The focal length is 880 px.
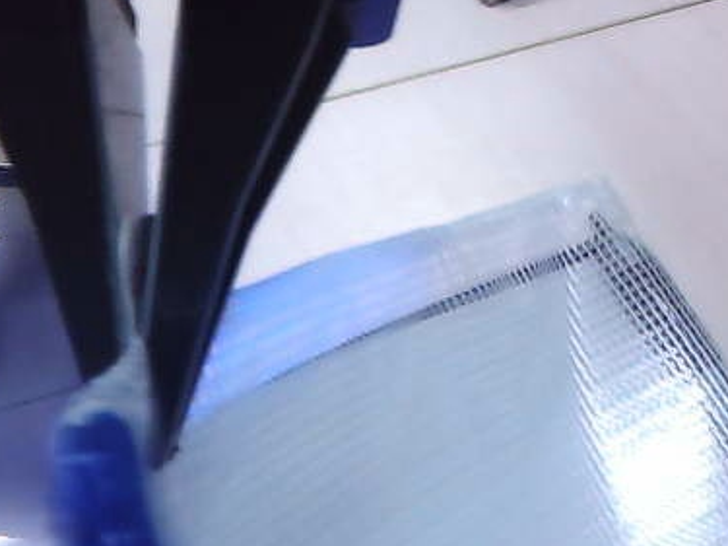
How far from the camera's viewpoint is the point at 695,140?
17.37 inches

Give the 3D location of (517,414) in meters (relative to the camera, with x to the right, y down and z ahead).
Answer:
(0.061, 0.056, 0.350)

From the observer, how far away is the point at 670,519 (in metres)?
0.316

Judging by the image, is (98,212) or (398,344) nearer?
(98,212)

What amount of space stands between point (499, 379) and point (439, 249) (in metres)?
0.076

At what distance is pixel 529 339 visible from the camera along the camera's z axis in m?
0.373

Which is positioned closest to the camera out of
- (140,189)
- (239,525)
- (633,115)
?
(140,189)

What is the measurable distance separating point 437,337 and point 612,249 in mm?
92

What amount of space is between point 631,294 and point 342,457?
0.476ft

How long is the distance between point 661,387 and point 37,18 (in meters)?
0.301

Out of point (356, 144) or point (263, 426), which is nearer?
point (263, 426)

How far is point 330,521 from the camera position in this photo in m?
0.327

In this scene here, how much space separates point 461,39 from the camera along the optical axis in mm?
512

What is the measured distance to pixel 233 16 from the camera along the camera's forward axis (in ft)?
0.357

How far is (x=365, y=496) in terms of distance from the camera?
33.3 cm

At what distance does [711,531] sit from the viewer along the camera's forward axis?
312 mm

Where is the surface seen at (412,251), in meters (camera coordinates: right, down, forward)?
(0.023, -0.010, 0.411)

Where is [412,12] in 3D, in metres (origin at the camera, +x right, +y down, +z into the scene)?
(0.029, -0.155, 0.532)

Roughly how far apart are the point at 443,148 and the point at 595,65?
0.103 m

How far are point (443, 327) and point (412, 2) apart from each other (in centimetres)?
24.3

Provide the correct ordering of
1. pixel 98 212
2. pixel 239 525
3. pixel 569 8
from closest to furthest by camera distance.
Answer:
1. pixel 98 212
2. pixel 239 525
3. pixel 569 8

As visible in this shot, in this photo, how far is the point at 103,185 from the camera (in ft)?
0.365

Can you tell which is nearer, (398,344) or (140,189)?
(140,189)
